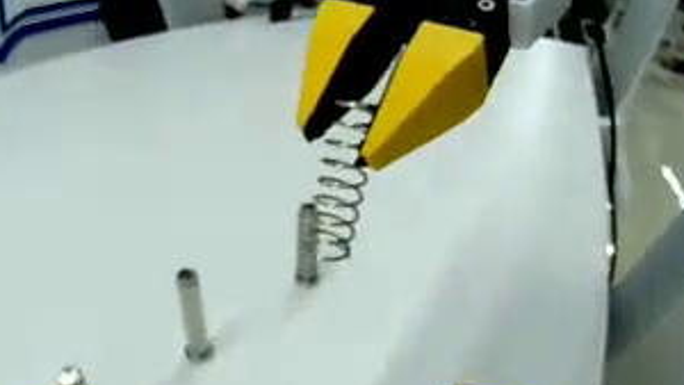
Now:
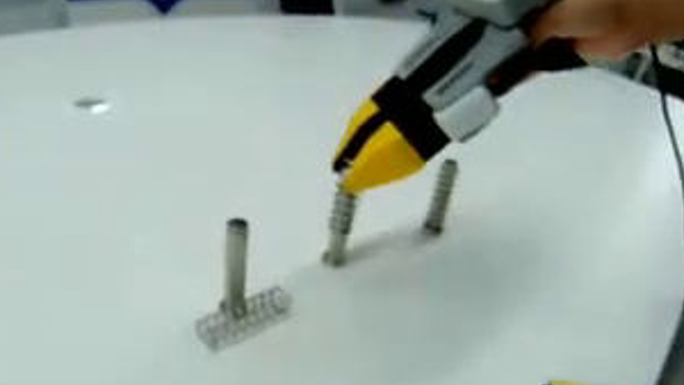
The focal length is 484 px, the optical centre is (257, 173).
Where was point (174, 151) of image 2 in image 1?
[9, 249]
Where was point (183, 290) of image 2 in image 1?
out of view
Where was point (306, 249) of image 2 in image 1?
[168, 346]
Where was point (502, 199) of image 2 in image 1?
[377, 213]
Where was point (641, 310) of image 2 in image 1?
[562, 305]
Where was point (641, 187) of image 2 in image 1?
[526, 151]
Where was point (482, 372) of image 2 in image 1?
out of view
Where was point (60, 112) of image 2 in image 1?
out of view
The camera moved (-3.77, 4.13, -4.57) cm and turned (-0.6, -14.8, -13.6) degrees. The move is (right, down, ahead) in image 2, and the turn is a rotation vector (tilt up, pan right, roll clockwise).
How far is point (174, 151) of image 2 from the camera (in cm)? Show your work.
Same point in image 1: (9, 249)
Lens distortion: too large to triangulate
Estimated depth ≈ 45.0 cm
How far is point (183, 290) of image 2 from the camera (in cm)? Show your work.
Same point in image 1: out of view, so can't triangulate
Estimated depth ≈ 27.7 cm
